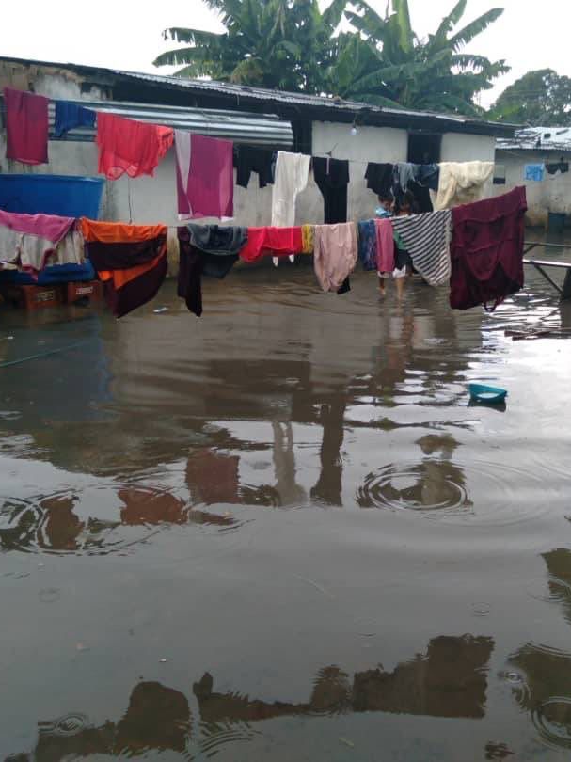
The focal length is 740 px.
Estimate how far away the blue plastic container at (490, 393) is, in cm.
670.7
